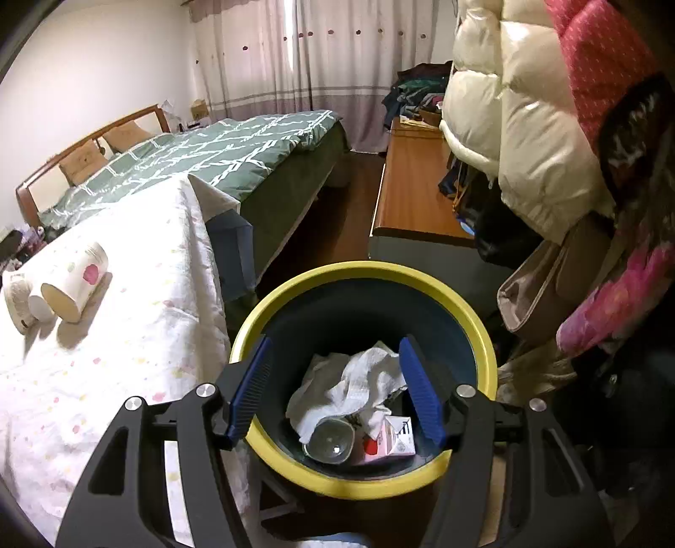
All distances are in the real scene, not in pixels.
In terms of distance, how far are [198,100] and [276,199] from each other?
295.7cm

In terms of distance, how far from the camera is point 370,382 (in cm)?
28.3

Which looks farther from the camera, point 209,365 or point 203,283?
point 203,283

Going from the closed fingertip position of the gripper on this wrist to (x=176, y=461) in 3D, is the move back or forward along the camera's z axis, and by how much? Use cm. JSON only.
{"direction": "back", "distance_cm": 2.8}

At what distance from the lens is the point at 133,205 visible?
1.065ft

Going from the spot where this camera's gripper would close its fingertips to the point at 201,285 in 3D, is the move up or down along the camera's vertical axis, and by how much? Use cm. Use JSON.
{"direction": "up", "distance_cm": 2.5}

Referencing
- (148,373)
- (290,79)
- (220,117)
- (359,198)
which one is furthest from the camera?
(220,117)

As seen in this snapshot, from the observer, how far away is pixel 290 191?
1140 millimetres

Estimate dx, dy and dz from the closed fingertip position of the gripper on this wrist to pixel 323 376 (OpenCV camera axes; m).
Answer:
(-0.015, 0.092, 0.185)

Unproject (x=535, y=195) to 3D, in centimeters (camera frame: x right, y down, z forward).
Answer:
(18.8, -7.6, 18.1)

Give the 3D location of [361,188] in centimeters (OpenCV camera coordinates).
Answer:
(22.4, -74.8, 211.6)

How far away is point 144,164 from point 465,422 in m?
2.150

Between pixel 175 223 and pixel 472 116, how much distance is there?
39.4cm

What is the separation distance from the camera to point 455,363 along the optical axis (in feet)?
0.783

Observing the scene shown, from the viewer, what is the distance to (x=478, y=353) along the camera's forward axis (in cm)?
20.4

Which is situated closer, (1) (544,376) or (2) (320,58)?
(1) (544,376)

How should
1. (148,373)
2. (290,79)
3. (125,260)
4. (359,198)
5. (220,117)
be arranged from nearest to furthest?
(148,373) < (125,260) < (359,198) < (290,79) < (220,117)

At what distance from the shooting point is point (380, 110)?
2.306 meters

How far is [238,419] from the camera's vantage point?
0.227 feet

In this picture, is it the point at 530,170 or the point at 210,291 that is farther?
the point at 210,291

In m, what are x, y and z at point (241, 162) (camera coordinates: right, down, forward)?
(-0.364, -0.440, 0.896)

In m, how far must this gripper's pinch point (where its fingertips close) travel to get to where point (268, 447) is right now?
0.100

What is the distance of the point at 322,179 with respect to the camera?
1.544m

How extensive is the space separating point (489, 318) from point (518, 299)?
1.293 feet

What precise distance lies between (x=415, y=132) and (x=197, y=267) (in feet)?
4.642

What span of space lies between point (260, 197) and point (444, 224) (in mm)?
653

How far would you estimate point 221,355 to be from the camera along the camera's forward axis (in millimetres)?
239
